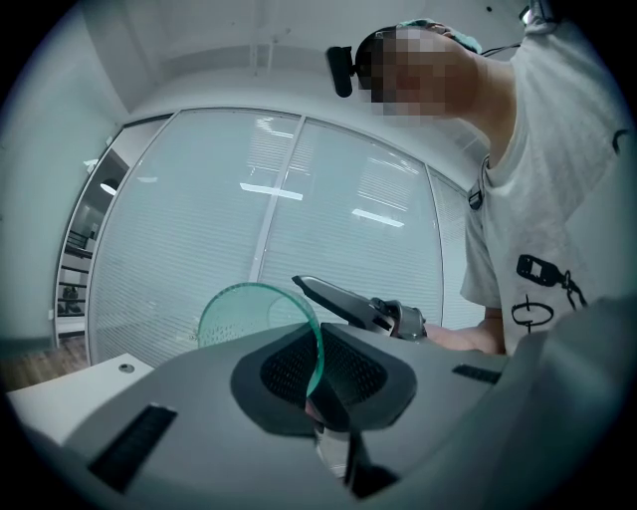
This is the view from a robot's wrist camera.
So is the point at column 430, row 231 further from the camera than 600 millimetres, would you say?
yes
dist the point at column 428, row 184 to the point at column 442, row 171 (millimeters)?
around 413 millimetres
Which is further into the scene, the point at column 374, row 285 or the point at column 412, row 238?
the point at column 412, row 238
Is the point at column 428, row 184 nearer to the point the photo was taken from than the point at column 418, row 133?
yes
